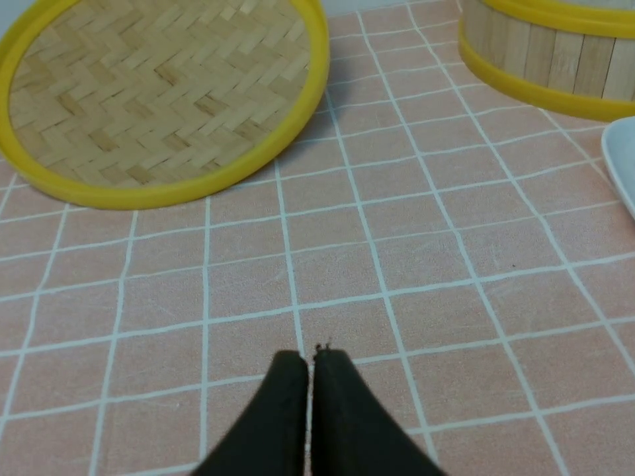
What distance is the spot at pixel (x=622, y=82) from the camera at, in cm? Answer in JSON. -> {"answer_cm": 38.7}
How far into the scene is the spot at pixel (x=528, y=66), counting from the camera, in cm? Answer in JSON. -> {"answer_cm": 41.8}
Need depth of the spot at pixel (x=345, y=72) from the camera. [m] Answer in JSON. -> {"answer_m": 0.498}
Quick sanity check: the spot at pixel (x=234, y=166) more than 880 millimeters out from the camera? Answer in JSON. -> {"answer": false}
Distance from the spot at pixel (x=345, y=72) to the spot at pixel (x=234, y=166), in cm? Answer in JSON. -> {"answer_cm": 16.1}
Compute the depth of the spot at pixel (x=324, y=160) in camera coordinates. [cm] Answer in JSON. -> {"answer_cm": 40.7}
